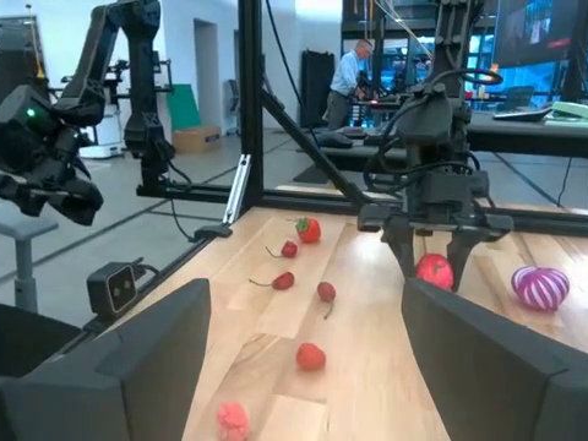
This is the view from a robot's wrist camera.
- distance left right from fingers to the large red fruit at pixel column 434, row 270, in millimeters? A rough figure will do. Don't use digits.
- One hundred seventy-nine millimetres to the right.
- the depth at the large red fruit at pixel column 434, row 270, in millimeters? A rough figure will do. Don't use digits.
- Four hundred seventy-one millimetres.
